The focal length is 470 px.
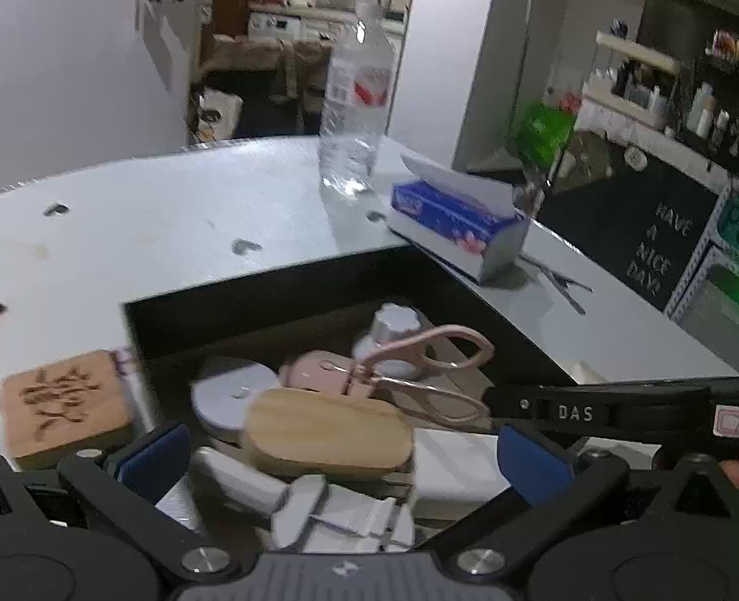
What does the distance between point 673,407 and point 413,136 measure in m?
1.959

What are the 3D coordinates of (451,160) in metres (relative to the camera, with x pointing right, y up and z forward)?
(0.336, 0.572, 1.828)

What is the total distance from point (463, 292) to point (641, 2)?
6.262 feet

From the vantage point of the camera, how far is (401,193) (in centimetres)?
44.5

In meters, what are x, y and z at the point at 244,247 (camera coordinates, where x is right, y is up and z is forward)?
(-0.111, 0.048, 0.407)

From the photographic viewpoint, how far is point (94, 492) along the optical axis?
7.1cm

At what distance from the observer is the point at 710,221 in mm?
1110

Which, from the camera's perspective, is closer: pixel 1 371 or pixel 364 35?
pixel 1 371

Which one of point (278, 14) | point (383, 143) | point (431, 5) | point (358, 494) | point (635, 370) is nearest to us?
point (358, 494)

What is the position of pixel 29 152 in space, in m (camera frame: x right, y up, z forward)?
(-0.830, 0.376, 0.884)

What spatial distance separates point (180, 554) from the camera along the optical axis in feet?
0.192

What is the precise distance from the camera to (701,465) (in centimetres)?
7.8

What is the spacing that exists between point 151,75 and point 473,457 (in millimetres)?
1184

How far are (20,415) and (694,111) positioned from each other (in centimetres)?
164.5

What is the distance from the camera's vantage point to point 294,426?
8.49 inches

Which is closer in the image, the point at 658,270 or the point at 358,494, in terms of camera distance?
the point at 358,494

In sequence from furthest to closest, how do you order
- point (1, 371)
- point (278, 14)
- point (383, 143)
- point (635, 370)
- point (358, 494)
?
point (278, 14)
point (383, 143)
point (635, 370)
point (1, 371)
point (358, 494)

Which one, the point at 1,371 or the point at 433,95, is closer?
the point at 1,371

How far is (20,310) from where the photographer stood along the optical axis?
285 millimetres

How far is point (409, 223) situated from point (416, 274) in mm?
144

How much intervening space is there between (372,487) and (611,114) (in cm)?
156.7

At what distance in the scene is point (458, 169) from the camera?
72.94 inches

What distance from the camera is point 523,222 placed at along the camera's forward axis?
0.436m
